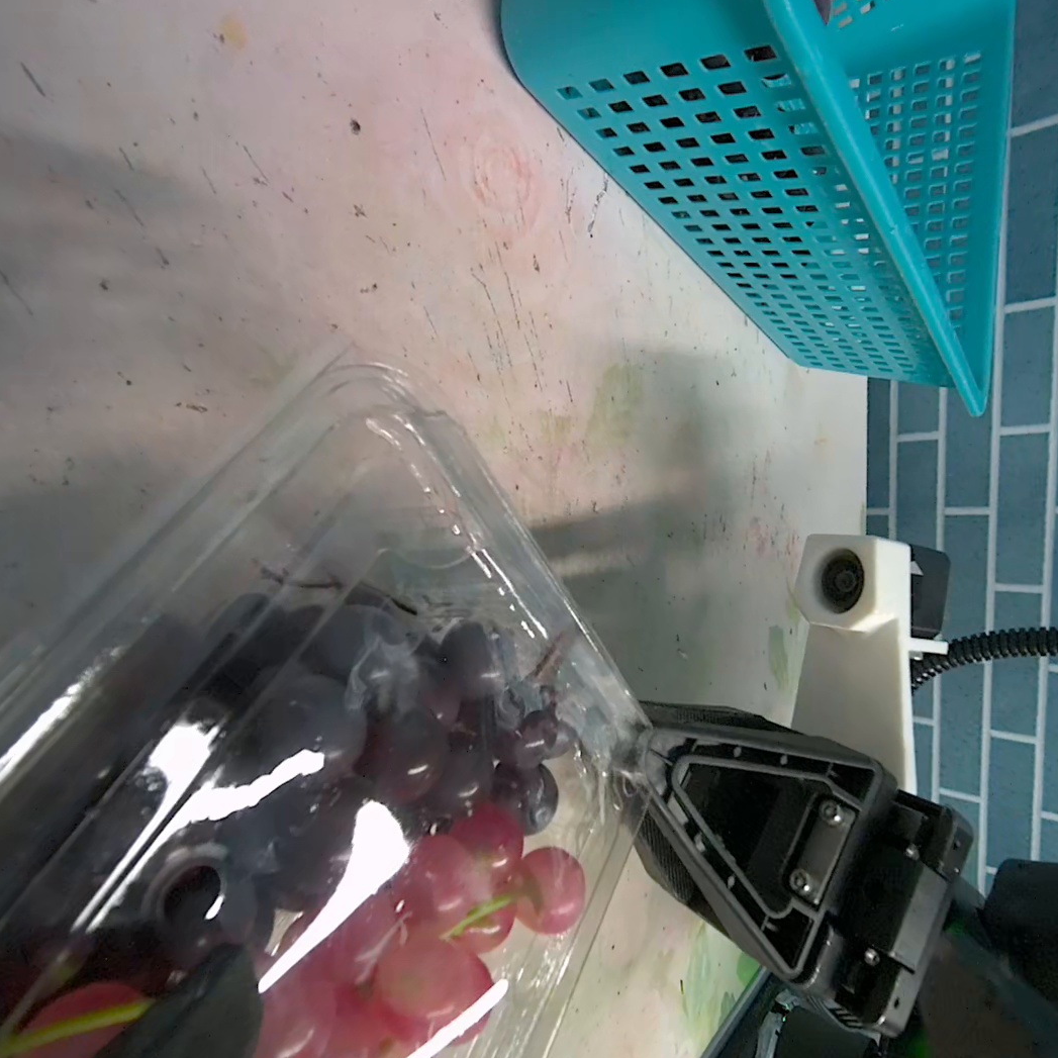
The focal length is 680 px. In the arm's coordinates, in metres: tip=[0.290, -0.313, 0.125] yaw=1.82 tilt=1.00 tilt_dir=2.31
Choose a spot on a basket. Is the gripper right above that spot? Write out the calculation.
Basket: pixel (774, 176)
Going straight down, the gripper lands at: (211, 775)
Gap right in the image ~ 0.154 m
Gap up in the image ~ 0.165 m
Image right, in the arm's axes = (cos(yaw), sin(yaw)) = (cos(1.82), sin(1.82)) = (-0.247, 0.969)
Image up, in the arm's axes = (-sin(yaw), cos(yaw)) = (-0.969, -0.247)
Move = gap right * image right + gap up * image up = 0.154 * (-0.247, 0.969) + 0.165 * (-0.969, -0.247) = (-0.198, 0.108) m
Goal = tip + move = (0.290, -0.313) + (-0.198, 0.108) = (0.092, -0.205) m
Distance to move = sqrt((-0.198)**2 + 0.108**2) = 0.226 m
Lined up (within 0.02 m)? 0.226 >= 0.02, so no
